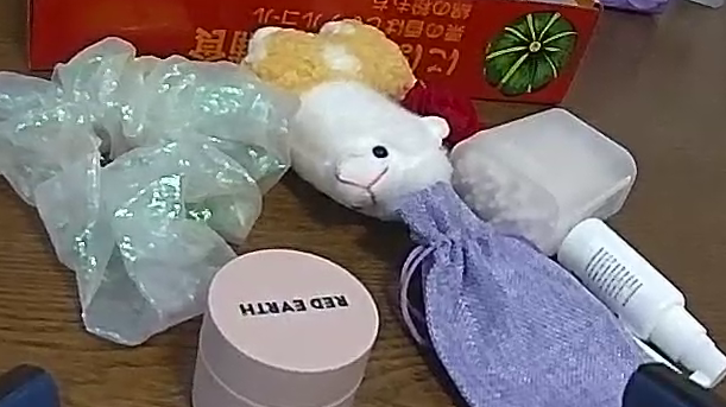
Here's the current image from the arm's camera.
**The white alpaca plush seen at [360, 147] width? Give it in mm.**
70

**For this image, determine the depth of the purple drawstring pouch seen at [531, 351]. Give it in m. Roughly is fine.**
0.35

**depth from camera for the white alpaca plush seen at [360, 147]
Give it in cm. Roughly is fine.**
38

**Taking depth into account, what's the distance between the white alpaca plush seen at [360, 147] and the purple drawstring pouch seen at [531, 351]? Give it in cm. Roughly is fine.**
11

